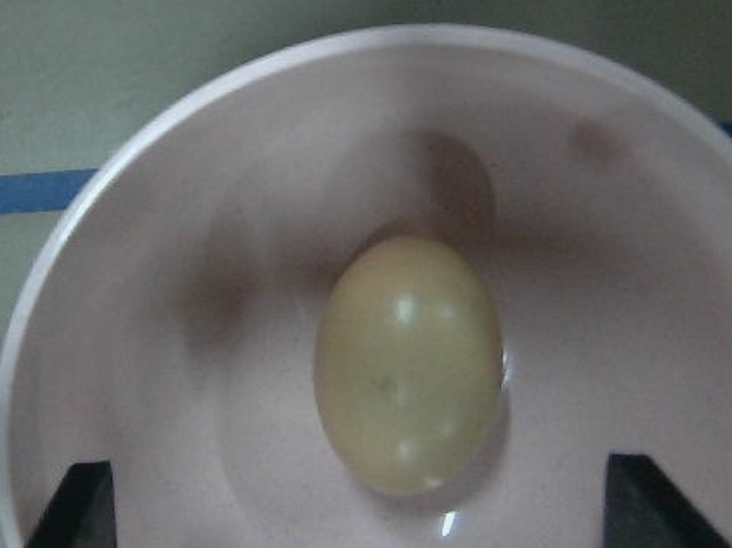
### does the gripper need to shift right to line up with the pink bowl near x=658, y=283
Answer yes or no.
Yes.

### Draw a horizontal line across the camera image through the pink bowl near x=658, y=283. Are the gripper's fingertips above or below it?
Below.

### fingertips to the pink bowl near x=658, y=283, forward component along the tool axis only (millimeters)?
18 millimeters.

